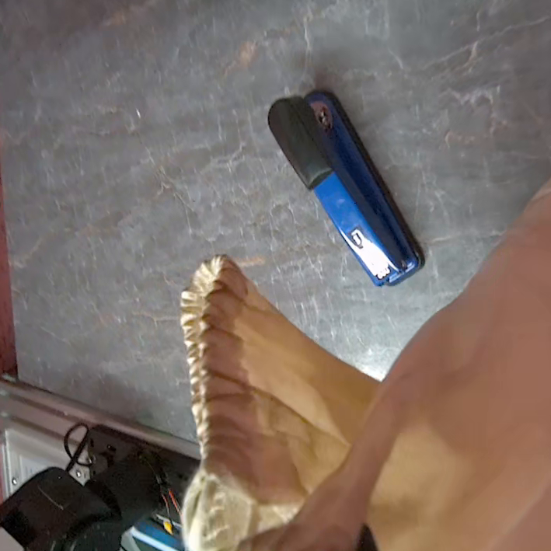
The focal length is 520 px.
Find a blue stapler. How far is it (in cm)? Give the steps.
Pixel: (315, 136)
Edges: (294, 97), (400, 281)
Span in pixels = √((400 − 294)² + (281 − 97)²) = 212 px
Physical span ≈ 14.4 cm
Distance from the camera = focal length × physical span / span in pixels = 520 × 14.4 / 212 = 35.3 cm
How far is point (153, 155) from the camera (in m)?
0.522
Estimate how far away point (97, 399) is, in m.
0.618
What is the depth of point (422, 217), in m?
0.393
